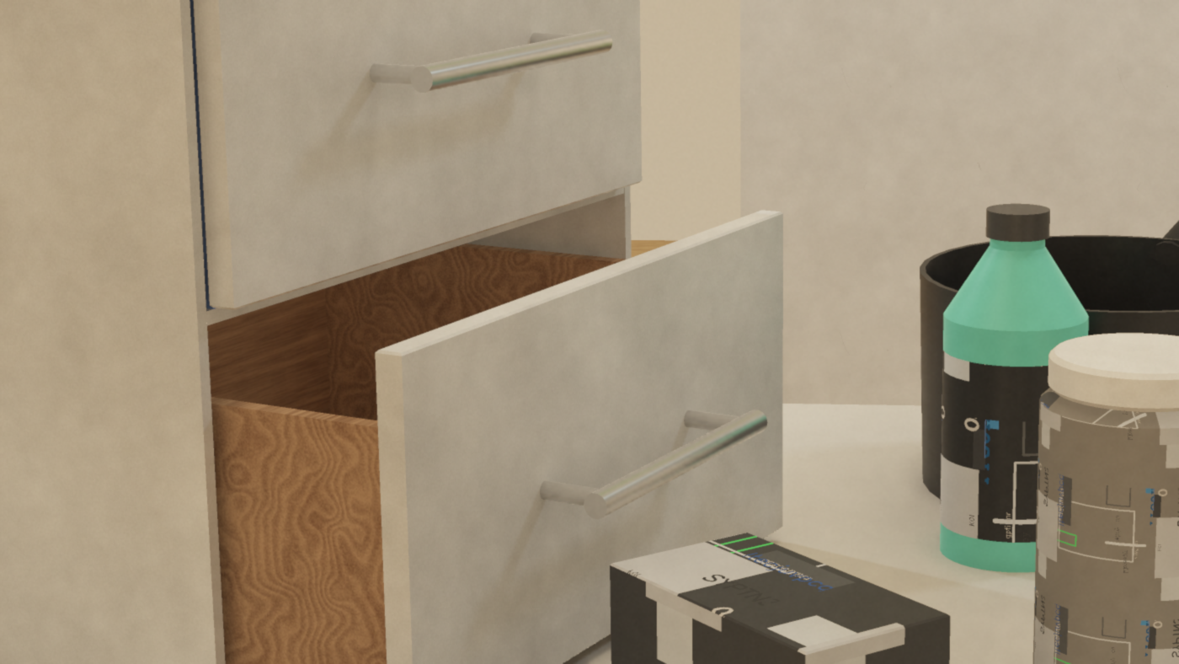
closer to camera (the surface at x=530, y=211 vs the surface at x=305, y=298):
surface at x=530, y=211
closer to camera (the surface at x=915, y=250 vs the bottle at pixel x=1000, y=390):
bottle at pixel x=1000, y=390
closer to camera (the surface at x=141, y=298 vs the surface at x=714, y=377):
surface at x=141, y=298
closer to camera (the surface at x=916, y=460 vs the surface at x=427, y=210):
surface at x=427, y=210
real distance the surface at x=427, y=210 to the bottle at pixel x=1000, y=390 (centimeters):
29.1
